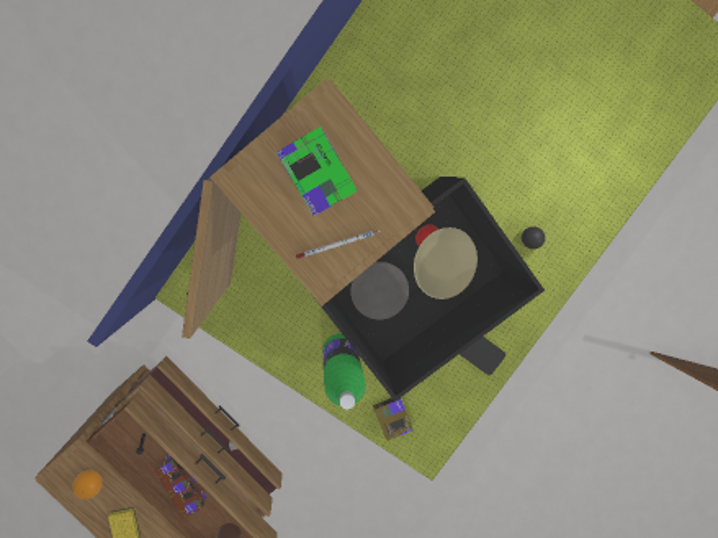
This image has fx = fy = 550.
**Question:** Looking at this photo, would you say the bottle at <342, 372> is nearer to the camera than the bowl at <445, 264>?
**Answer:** Yep

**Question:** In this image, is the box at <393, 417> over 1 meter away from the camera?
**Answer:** Yep

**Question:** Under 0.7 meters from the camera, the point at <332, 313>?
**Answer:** Nope

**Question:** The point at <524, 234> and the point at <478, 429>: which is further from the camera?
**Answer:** point at <478, 429>

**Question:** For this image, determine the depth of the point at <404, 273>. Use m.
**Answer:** 1.37

